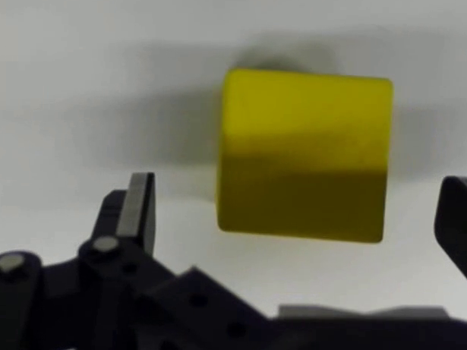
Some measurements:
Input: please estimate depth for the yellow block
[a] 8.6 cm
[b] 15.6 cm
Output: [b]
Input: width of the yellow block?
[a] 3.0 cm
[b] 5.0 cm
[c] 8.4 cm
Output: [b]
